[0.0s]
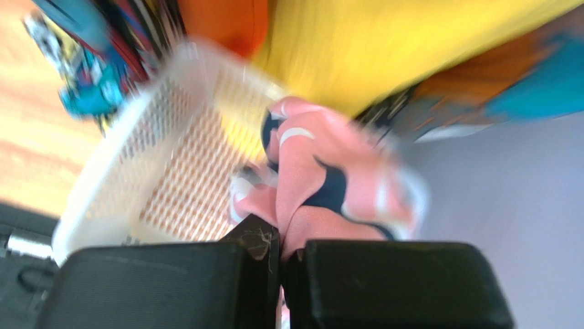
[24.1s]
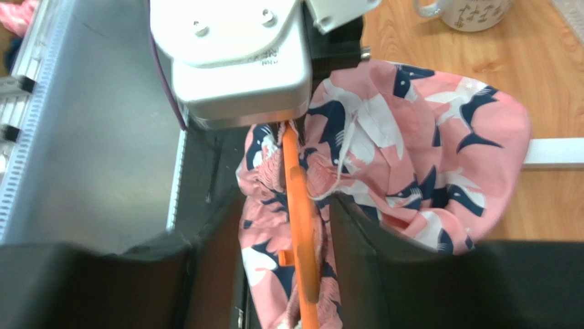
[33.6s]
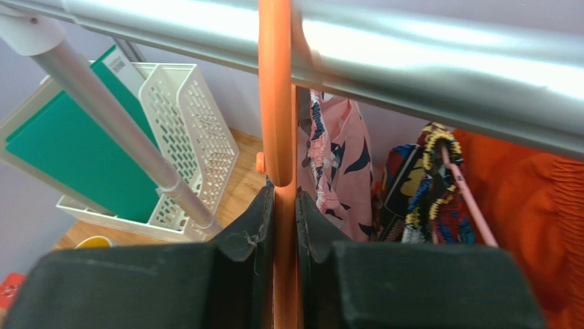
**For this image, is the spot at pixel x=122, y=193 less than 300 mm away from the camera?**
No.

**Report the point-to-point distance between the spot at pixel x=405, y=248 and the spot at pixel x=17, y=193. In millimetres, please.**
836 mm.

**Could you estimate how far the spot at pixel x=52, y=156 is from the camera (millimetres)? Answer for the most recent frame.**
469 mm.

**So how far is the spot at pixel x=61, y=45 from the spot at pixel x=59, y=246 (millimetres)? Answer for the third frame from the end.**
246 mm.

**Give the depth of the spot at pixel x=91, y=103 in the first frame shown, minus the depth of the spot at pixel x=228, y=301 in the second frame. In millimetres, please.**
247 mm.

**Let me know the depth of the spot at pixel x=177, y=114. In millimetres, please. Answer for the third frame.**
604 mm.

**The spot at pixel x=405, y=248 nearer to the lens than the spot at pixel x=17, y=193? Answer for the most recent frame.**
Yes.

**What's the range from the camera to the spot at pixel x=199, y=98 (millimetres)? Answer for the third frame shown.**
574 mm.

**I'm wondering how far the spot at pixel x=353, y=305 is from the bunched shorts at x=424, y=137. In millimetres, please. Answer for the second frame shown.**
274 mm.

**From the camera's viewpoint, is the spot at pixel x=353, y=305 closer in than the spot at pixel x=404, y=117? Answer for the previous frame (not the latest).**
Yes.

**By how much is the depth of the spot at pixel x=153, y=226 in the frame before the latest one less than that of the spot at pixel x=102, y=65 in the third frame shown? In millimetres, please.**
75 mm.

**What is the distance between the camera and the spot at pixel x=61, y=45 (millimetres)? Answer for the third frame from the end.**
359 mm.

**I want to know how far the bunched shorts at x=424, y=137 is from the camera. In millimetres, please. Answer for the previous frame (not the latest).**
320 mm.

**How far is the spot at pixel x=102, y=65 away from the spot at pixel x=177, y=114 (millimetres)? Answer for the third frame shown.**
152 mm.

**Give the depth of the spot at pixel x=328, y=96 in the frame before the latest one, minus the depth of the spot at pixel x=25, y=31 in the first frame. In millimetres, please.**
-97 mm.

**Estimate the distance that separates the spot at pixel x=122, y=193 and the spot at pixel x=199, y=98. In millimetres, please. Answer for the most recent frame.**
240 mm.

